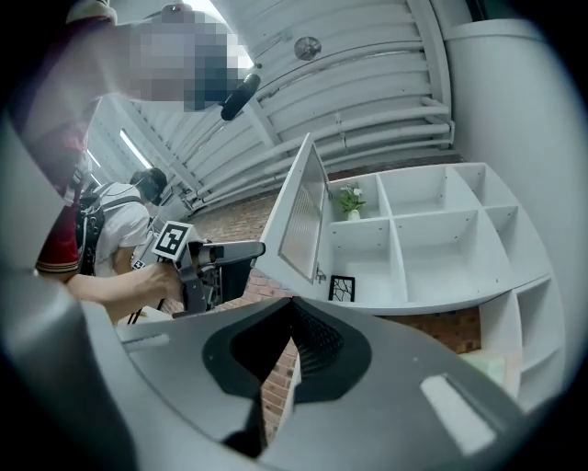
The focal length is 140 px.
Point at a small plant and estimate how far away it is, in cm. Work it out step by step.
Location: (350, 193)
Edge pixels: (346, 185), (355, 209)
Apparent size = √((355 − 346)² + (209 − 185)²) = 26 px
Actual size ≈ 14.1 cm
Depth = focal length × actual size / apparent size = 140 × 14.1 / 26 = 75.9 cm
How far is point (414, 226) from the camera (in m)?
0.47
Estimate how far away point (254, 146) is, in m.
1.63
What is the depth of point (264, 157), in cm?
134.7
